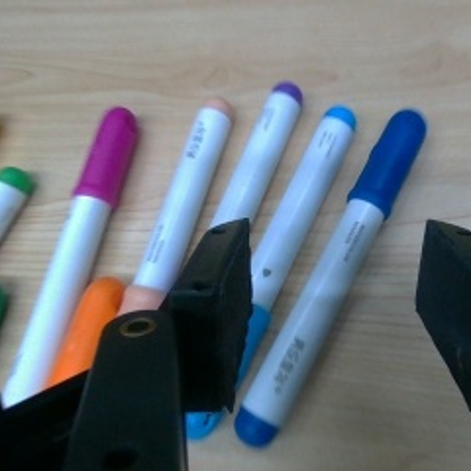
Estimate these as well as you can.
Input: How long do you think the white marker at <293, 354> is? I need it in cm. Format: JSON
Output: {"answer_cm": 13.4}
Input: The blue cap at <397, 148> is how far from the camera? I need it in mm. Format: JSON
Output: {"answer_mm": 161}
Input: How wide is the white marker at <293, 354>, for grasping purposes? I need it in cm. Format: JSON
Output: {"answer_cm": 1.4}
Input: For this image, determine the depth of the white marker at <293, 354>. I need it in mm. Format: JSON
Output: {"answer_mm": 139}
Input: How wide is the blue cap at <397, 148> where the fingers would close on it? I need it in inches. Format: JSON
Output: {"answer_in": 0.6}
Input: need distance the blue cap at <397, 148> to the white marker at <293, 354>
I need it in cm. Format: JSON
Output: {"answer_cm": 8.5}
